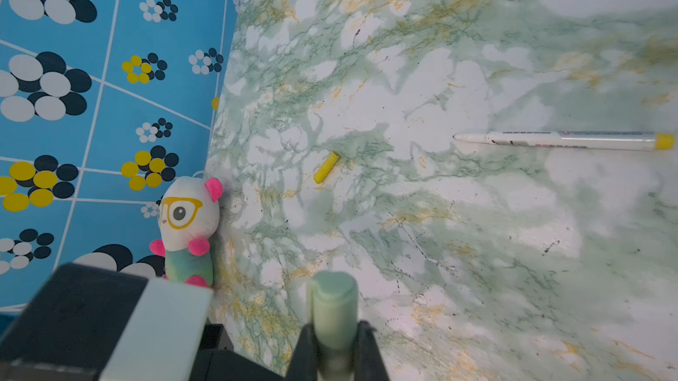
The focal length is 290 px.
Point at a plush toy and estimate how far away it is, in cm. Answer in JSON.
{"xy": [189, 215], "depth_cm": 45.2}
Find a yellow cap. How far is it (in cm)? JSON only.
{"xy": [665, 139], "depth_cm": 17.6}
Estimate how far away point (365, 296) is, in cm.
30.1
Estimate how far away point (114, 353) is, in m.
0.074
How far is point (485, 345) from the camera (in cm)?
22.7
